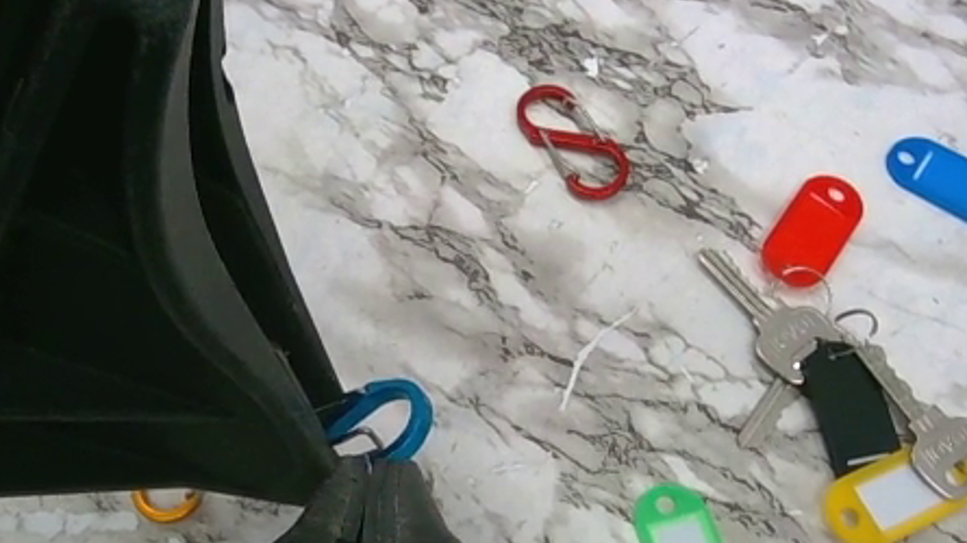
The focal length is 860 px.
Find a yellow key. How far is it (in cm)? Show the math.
Position in the image: (878, 504)
Edge pixels: (878, 461), (912, 532)
Apparent size = √((912 − 878)² + (532 − 461)²) = 79 px
Physical size ≈ 2.2 cm
Distance from the camera = focal length × physical size / apparent size = 860 × 2.2 / 79 = 23.9 cm
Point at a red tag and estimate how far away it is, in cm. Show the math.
Position in the image: (815, 224)
Edge pixels: (784, 213), (841, 249)
Apparent size = √((841 − 784)² + (249 − 213)²) = 67 px
Physical size ≈ 2.2 cm
Distance from the camera = focal length × physical size / apparent size = 860 × 2.2 / 67 = 28.2 cm
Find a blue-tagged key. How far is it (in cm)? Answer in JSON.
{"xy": [952, 181], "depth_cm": 28.8}
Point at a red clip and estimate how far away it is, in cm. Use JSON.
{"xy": [589, 142], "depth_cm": 29.4}
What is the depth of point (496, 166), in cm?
30.0
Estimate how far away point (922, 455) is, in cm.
25.0
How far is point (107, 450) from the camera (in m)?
0.154
